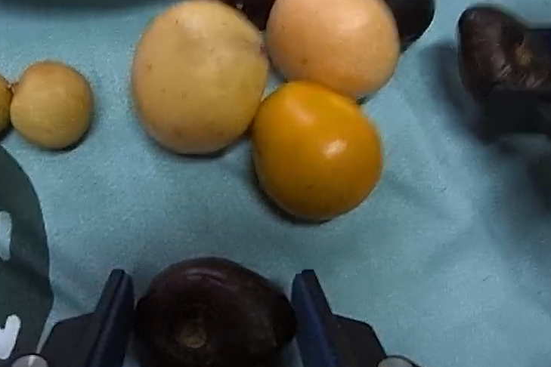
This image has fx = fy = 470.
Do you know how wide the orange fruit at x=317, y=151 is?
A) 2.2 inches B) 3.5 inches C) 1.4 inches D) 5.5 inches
C
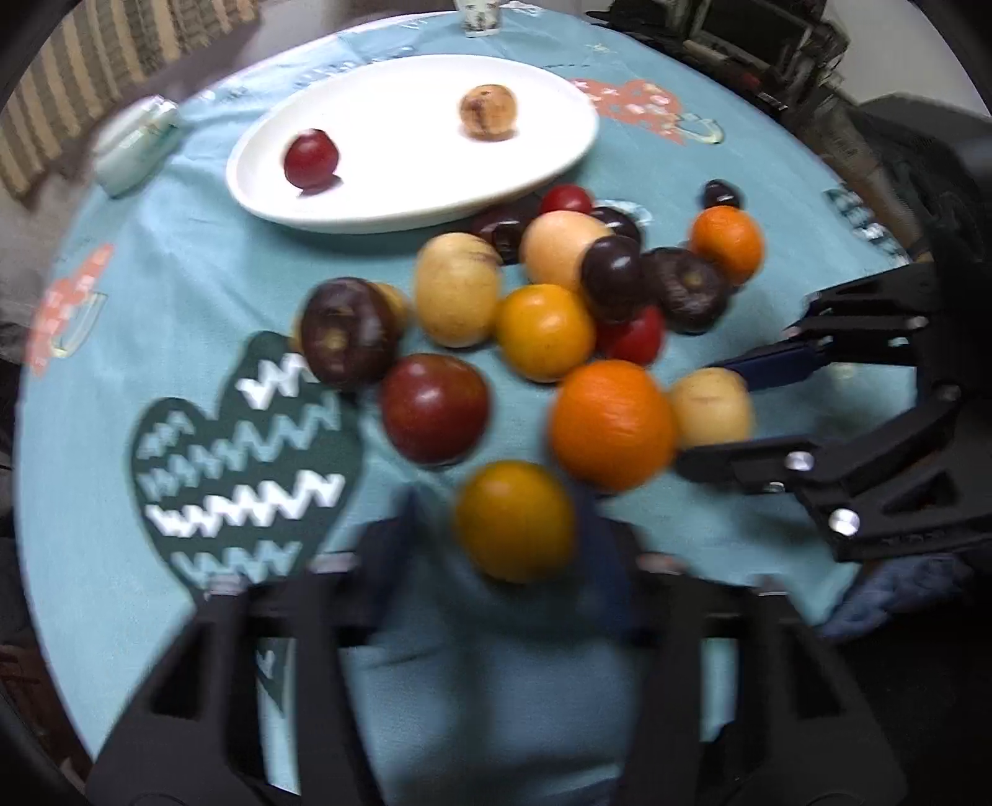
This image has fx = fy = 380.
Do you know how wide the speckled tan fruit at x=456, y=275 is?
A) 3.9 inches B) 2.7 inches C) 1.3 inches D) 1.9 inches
C
